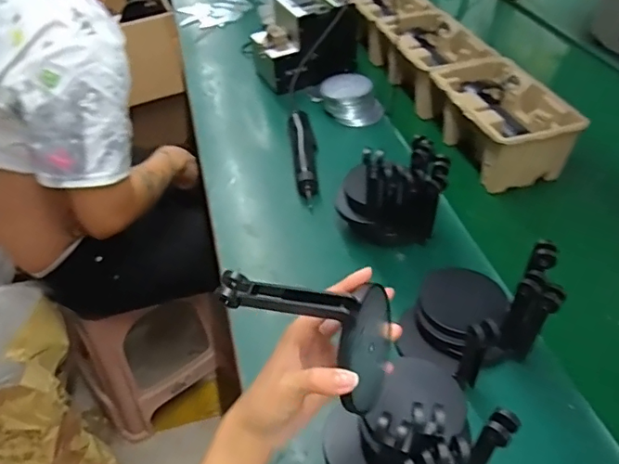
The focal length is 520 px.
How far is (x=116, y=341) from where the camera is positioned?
1077 mm

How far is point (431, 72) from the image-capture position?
0.861m

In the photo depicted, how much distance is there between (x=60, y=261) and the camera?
89.4cm

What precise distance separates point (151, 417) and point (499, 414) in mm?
1028

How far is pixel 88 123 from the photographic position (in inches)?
26.89

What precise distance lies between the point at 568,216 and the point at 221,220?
2.298 feet

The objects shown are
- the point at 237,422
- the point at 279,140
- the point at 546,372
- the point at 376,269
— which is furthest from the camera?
the point at 279,140

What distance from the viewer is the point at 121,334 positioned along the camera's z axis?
1.075m

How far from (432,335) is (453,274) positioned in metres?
0.088

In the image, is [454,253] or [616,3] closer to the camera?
[454,253]

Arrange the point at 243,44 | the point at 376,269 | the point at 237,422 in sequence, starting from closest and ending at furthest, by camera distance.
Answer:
the point at 237,422 → the point at 376,269 → the point at 243,44

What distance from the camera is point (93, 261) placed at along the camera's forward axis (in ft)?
2.991

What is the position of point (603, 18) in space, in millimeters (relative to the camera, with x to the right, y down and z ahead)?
(618, -450, 1100)

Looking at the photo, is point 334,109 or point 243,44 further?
point 243,44

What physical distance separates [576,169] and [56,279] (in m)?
1.030

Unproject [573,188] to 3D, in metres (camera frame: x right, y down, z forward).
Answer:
(0.535, -0.087, 1.058)

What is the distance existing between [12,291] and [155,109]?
20.08 inches

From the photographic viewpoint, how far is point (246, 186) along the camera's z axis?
81.6 cm

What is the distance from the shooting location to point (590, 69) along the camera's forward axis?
118.4 cm

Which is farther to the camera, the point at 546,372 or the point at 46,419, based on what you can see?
the point at 46,419

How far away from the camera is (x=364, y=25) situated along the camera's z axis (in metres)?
1.084

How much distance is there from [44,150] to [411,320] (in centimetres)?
51.6

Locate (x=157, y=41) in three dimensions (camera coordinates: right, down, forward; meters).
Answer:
(-0.356, -0.446, 1.212)
